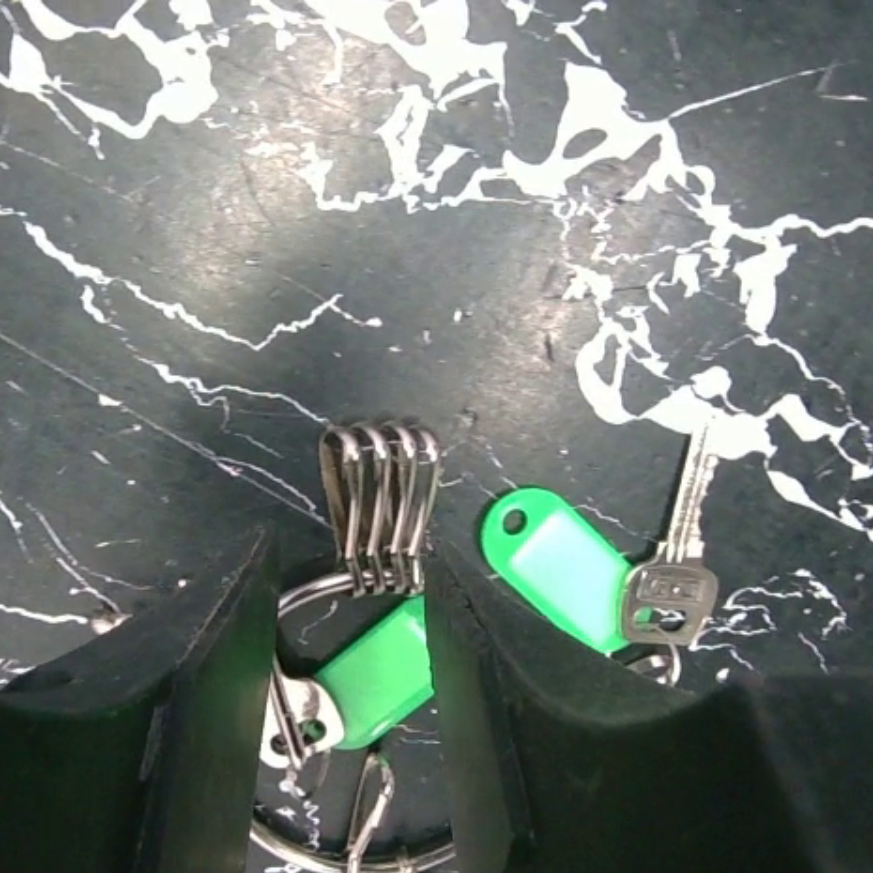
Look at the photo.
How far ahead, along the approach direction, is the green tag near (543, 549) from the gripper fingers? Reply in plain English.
Approximately 0.010 m.
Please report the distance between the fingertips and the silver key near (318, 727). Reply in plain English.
About 0.053 m from the silver key near (318, 727).
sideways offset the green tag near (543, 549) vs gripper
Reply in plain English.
Approximately 0.045 m right.
